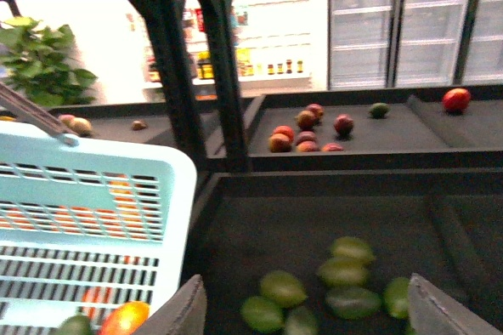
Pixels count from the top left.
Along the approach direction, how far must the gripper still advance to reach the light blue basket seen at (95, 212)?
29.0cm ahead.
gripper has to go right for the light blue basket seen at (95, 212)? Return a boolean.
false
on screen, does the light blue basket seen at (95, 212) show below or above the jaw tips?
In the image, the light blue basket seen at (95, 212) is above the jaw tips.
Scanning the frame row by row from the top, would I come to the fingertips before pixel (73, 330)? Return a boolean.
True.
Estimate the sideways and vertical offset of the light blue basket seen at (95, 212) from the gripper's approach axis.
Go 23.3cm left and 14.8cm down.
